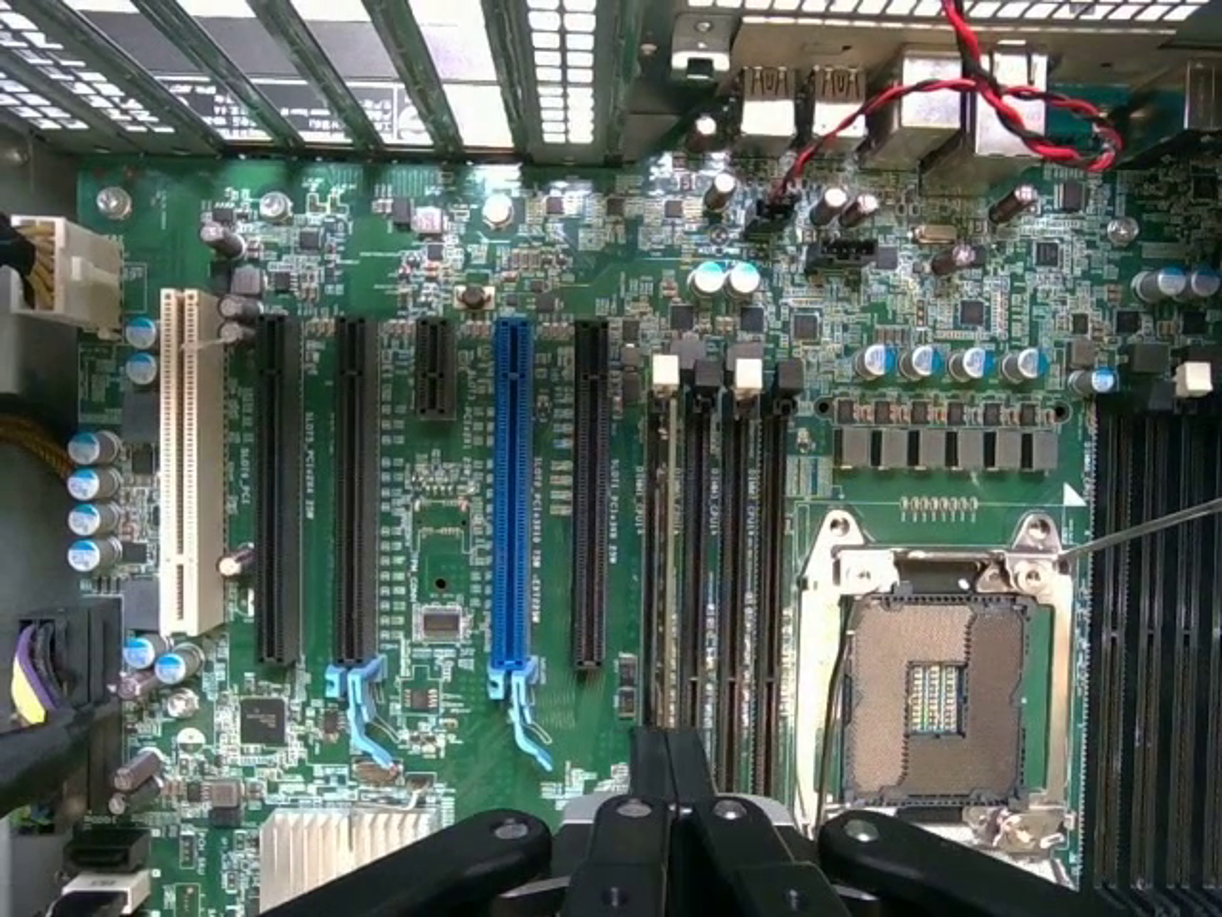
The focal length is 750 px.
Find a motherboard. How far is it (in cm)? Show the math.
Pixel: (506, 467)
Endpoints: (82, 539), (1090, 524)
Size in pixels = √((1090 − 82)² + (539 − 524)²) = 1008 px
Real size ≈ 27.2 cm
Distance = focal length × real size ÷ size in pixels = 750 × 27.2 ÷ 1008 = 20.2 cm
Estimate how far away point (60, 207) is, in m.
0.194
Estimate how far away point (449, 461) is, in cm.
20.2
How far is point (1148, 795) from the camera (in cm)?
20.8
